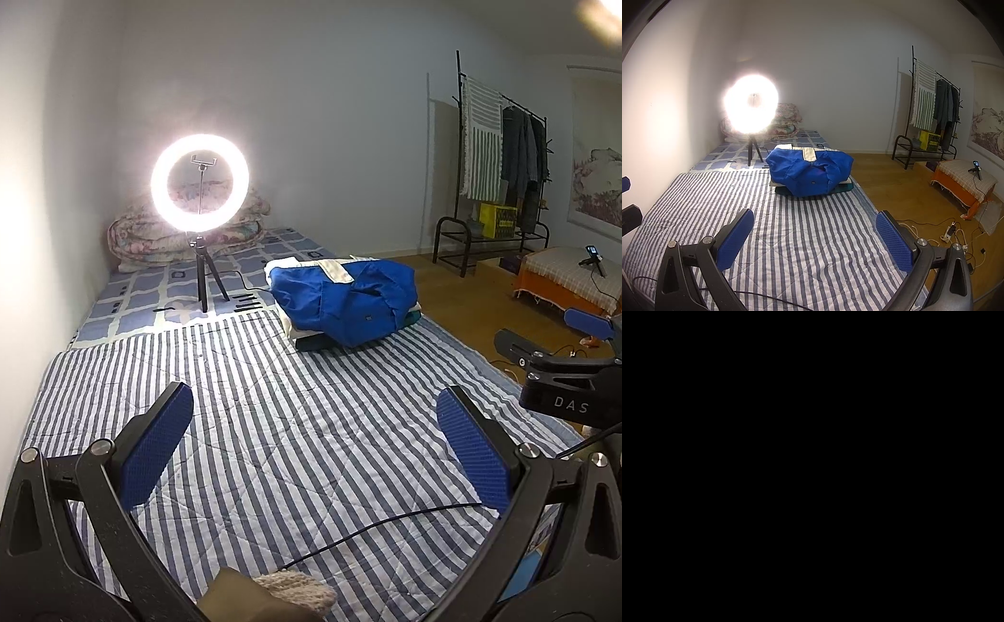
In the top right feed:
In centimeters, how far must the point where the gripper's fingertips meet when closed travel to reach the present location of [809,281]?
24.4

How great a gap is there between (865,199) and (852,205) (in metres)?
0.075

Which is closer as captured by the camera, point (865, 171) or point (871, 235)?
point (871, 235)

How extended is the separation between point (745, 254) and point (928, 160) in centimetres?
218.5

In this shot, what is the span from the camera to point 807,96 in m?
1.552

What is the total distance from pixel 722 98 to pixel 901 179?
80.78 inches

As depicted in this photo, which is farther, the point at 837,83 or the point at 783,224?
the point at 837,83

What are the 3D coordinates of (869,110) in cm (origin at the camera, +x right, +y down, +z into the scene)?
(73.0, -71.6, 174.8)

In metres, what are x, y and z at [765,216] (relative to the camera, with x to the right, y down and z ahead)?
(-0.155, 0.165, 0.436)

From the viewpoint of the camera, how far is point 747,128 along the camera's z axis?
30.28 inches

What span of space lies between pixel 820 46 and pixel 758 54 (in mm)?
718

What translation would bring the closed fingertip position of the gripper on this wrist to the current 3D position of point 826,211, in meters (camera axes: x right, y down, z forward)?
(0.043, 0.118, 0.344)

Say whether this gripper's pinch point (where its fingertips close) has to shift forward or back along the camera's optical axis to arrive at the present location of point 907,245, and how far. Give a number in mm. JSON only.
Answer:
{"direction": "back", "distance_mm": 64}

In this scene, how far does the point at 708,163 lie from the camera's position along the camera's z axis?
0.787 meters

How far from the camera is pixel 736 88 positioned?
0.703 m

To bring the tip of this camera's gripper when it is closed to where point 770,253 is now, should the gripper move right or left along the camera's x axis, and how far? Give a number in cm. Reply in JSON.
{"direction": "left", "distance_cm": 10.9}

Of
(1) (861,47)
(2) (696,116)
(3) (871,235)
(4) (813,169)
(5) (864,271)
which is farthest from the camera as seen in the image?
(1) (861,47)

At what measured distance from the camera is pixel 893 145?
80.02 inches

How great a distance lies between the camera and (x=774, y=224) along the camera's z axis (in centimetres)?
40.6

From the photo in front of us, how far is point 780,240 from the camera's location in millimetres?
351

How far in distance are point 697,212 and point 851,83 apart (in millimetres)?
1869

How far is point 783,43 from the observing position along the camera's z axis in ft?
4.001

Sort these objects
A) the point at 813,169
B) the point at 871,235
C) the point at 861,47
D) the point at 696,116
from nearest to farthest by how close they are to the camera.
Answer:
1. the point at 871,235
2. the point at 813,169
3. the point at 696,116
4. the point at 861,47

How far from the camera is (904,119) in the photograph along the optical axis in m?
1.876

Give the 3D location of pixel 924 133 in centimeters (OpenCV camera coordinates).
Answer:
(156.5, -44.9, 160.6)

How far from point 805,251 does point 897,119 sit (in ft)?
7.141

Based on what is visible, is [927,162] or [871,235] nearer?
[871,235]
